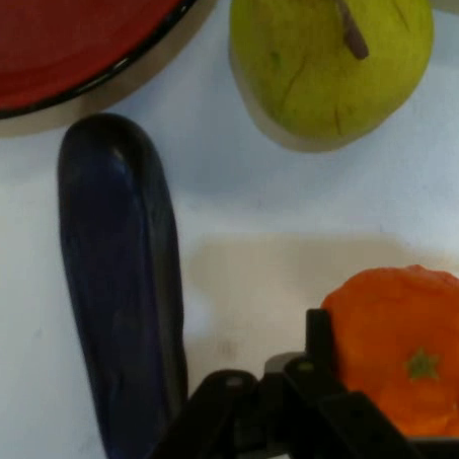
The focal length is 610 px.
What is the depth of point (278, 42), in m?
0.203
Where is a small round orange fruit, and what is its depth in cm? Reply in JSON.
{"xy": [421, 348], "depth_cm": 15.2}
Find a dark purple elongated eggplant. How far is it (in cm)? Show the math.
Pixel: (116, 283)
Edge pixels: (71, 300), (180, 285)
Size in pixels = √((180 - 71)² + (300 - 285)²) = 110 px
Actual size ≈ 4.5 cm
Depth = focal length · actual size / size in pixels = 610 · 4.5 / 110 = 25.0 cm
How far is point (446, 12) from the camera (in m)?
0.267
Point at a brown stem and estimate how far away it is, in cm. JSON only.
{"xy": [354, 40], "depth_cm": 19.2}
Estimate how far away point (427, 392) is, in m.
0.147
